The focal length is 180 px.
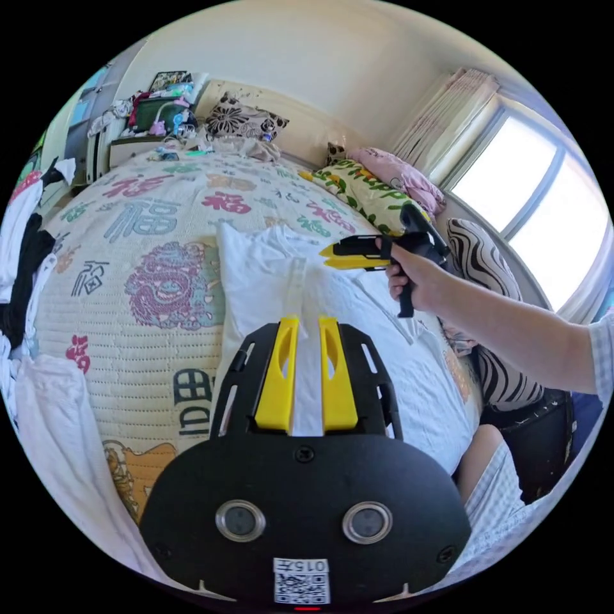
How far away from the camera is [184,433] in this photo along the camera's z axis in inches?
5.41

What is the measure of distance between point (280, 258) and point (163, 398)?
33.0cm

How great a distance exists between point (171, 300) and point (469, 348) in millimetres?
937

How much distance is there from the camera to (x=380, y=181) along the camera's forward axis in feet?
3.61

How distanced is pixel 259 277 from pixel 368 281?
321 millimetres

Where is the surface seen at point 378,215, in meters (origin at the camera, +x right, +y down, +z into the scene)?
(0.455, -0.645, 1.039)

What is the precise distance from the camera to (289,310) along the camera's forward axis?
0.30 metres

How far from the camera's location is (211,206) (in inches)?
15.35

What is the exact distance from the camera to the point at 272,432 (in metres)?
0.06

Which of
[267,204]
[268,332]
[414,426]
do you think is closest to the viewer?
[268,332]

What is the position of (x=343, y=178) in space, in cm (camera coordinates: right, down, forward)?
(27.1, -106.2, 117.3)

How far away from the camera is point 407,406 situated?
0.952 feet

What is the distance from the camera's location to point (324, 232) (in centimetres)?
56.2

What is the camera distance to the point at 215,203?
40.9 cm

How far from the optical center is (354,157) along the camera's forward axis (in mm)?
1316

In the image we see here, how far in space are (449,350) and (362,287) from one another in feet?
1.47

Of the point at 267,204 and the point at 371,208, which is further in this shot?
the point at 371,208

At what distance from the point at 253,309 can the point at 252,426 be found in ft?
0.74

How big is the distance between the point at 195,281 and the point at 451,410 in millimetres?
646

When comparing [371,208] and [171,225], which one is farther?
[371,208]

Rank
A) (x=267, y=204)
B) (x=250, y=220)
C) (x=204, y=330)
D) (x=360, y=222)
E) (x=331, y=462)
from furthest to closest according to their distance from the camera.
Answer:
(x=360, y=222)
(x=267, y=204)
(x=250, y=220)
(x=204, y=330)
(x=331, y=462)

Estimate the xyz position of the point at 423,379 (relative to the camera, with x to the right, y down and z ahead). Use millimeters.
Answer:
(268, 155, 360)
